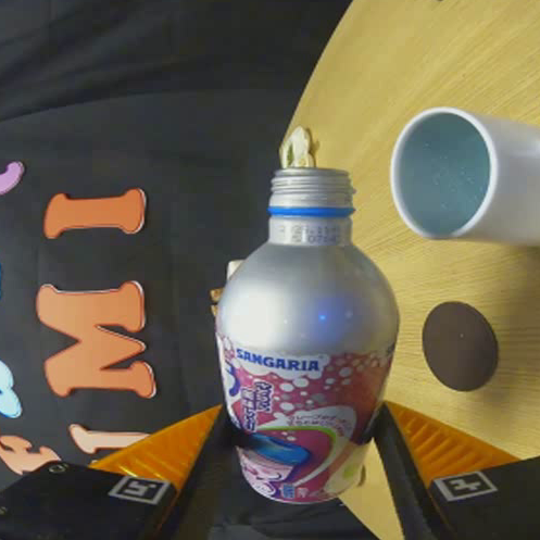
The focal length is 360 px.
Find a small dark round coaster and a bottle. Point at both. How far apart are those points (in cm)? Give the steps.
Small dark round coaster: at (460, 346), depth ≈ 21.6 cm
Bottle: at (306, 337), depth ≈ 9.4 cm
Gap across the image ≈ 11.3 cm
Depth gap = 21.6 − 9.4 = 12.2 cm
Straight-line distance = √(gap across the image² + depth gap²) = √(11.3² + 12.2²) = 16.6 cm
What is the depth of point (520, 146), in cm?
8.9
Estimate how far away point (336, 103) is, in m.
0.35
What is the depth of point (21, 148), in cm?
59.1
